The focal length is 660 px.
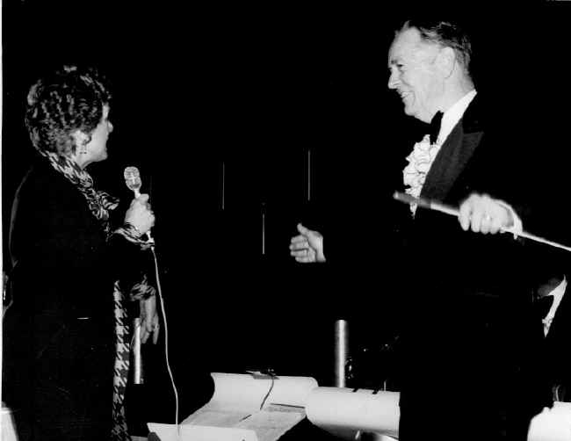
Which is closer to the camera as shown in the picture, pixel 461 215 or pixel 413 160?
pixel 461 215

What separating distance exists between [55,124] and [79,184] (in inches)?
7.4

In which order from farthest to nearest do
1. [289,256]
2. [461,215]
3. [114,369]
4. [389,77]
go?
1. [289,256]
2. [389,77]
3. [114,369]
4. [461,215]

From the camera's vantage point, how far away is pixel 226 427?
2.11 m

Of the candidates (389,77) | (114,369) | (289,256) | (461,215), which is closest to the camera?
(461,215)

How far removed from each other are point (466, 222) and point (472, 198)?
9 cm

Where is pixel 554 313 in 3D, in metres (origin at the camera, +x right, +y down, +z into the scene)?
(0.67, 0.23, 1.63)

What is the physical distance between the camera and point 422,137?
190cm

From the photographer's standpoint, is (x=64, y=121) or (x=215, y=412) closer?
(x=64, y=121)

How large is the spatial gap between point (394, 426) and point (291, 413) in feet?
1.39

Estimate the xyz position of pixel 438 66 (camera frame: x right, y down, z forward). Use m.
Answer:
(0.40, -0.40, 1.70)

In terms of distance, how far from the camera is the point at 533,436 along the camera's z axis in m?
1.75

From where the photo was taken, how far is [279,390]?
2365mm

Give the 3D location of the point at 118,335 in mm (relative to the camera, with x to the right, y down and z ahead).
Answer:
(-427, 293, 1675)

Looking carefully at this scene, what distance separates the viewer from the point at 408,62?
1.77 metres

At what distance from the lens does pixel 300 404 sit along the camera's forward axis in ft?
7.70

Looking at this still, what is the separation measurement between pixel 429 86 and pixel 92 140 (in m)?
0.90

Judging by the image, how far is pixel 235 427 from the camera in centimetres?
213

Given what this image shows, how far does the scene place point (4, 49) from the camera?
2008 millimetres

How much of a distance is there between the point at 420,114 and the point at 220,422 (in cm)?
121

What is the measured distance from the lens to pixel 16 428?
1686mm
